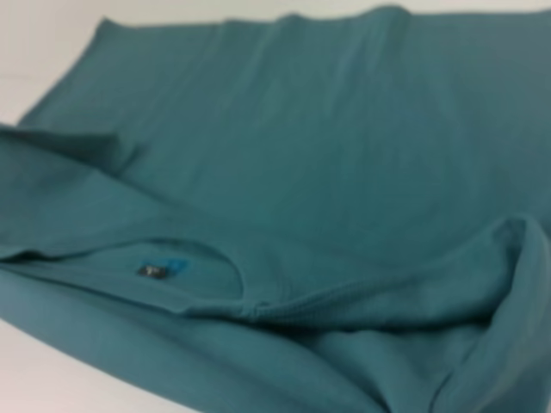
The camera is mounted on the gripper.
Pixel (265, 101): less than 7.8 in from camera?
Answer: No
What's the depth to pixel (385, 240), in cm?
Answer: 32.8 cm
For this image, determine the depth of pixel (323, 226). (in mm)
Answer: 351 mm
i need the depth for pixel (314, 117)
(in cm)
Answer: 42.9 cm
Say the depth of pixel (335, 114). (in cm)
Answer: 42.3 cm
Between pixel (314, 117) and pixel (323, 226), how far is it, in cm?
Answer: 11.7 cm
